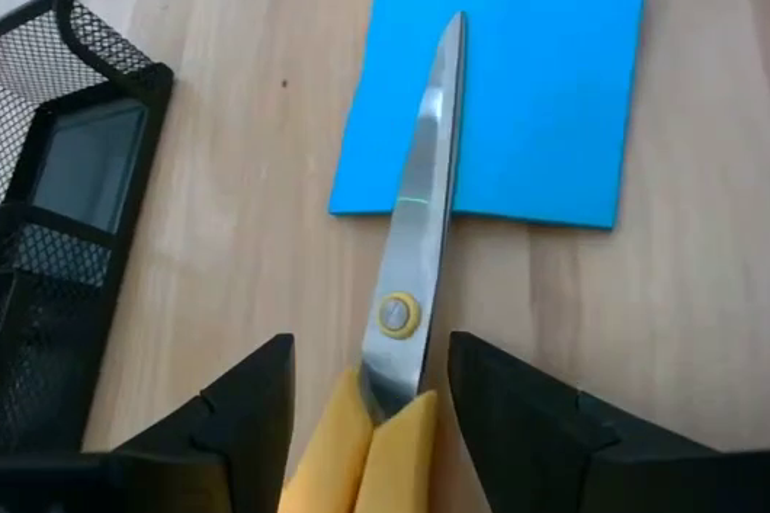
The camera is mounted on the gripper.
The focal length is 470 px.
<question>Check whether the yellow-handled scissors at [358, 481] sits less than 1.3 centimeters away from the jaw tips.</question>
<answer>no</answer>
